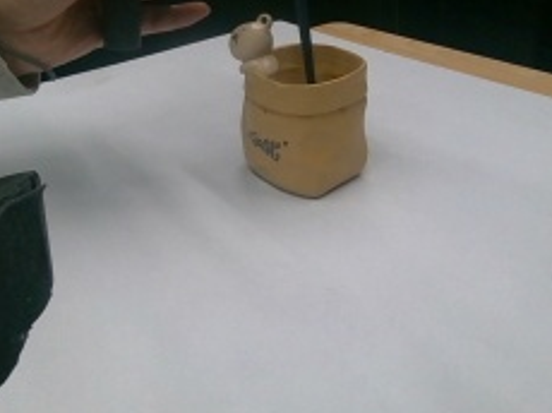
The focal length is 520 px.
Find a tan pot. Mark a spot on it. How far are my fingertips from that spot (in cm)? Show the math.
Where the fingertips would meet: pixel (294, 184), depth ≈ 11.2 cm
Tan pot: pixel (301, 118), depth ≈ 30.4 cm
Ahead = object depth - fingertip depth = 30.4 - 11.2 = 19.2 cm
Right of the fingertips ≈ 1.9 cm
Down from the fingertips ≈ -2.7 cm
Distance = √(ahead² + right² + down²) = √(19.2² + 1.9² + (-2.7)²) = 19.5 cm
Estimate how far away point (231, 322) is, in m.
0.245
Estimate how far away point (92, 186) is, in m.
0.367
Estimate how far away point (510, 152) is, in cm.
35.8
